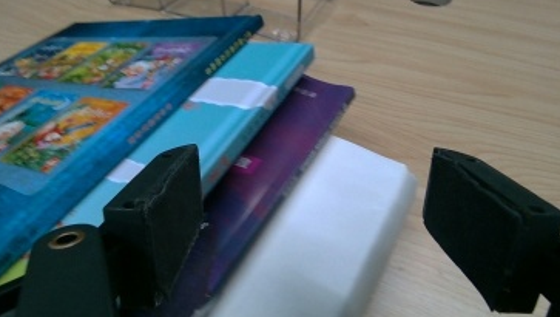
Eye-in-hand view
Q1. need distance pixel [533, 232] to the white book @ [321, 234]
[A] 5.8 inches [B] 3.6 inches
A1. B

Q2. The white book @ [321, 234] vs pixel [68, 6], which is nearer the lens?
[A] the white book @ [321, 234] [B] pixel [68, 6]
A2. A

Q3. Which one is less deep in the scene, pixel [533, 232] or pixel [227, 107]?
[A] pixel [227, 107] [B] pixel [533, 232]
A3. B

Q4. depth check: pixel [138, 6] vs pixel [70, 76], which is farther
[A] pixel [70, 76] [B] pixel [138, 6]
A4. B

Q5. How far is pixel [219, 25] from where the picture was taken?
[A] 1.3 inches [B] 8.6 inches [C] 4.5 inches [D] 2.4 inches
A5. B

Q6. Estimate how far pixel [70, 76] lies from pixel [227, 107] in the physical scene.
[A] 13.9 inches [B] 3.0 inches [C] 5.0 inches [D] 8.3 inches
A6. C

